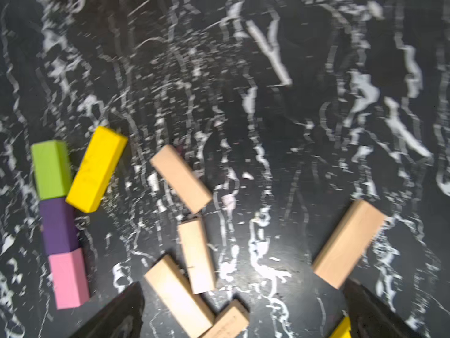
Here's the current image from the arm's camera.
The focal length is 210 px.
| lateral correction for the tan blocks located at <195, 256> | Left. |
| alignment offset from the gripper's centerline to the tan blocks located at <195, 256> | Left: 2in and down: 4in. |
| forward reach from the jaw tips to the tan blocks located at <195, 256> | 4in. |
